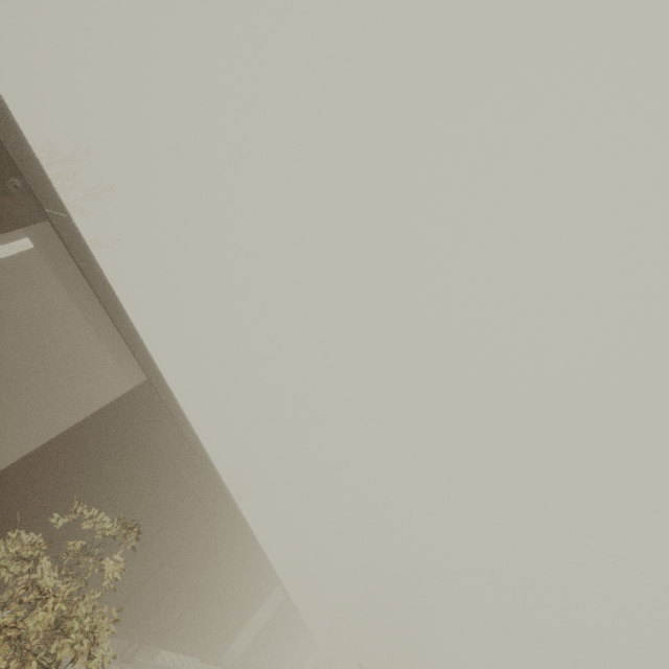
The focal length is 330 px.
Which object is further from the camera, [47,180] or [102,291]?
[102,291]

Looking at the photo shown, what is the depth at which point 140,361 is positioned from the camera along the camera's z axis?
517cm

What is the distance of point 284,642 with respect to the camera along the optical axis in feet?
73.1

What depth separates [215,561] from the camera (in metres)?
10.2

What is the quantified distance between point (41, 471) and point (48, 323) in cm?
361

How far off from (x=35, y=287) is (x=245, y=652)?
19.2 meters

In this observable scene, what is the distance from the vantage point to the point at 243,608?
13.6 meters

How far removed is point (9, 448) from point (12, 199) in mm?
6963

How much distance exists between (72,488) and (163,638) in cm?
774

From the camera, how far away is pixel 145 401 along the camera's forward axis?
573 centimetres

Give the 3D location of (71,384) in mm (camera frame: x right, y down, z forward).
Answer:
(-6238, 1178, 7938)

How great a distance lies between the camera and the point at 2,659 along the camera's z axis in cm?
343

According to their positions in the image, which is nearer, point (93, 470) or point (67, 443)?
point (67, 443)

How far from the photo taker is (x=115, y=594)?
288 inches

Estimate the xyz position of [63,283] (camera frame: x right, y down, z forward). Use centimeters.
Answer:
(-558, -104, 689)

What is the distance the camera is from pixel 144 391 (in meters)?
5.62

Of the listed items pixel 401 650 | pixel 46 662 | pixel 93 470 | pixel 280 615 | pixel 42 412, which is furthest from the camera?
pixel 401 650

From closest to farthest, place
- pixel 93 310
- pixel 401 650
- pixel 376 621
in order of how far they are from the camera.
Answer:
pixel 93 310 → pixel 401 650 → pixel 376 621

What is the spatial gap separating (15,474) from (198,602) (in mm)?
8660

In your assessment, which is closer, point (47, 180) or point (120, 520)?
point (47, 180)
